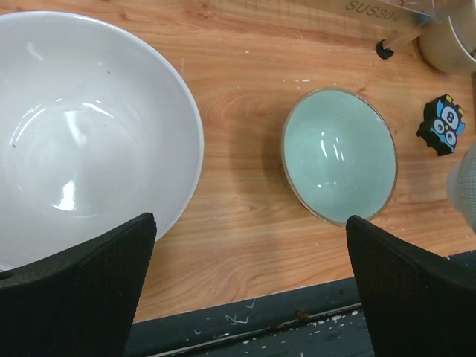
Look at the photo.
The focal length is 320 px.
Prompt: Facing the lens head-on, would the green bowl @ (340, 163) be off to your right or left?
Response: left

Prompt: If this image were projected onto a see-through screen, is the green bowl @ (340, 163) on the right or left for viewers behind the screen?
Response: left

Prompt: When adding a border on one side to centre the owl block @ (442, 126), which side is left without a border, right or left?
Response: left

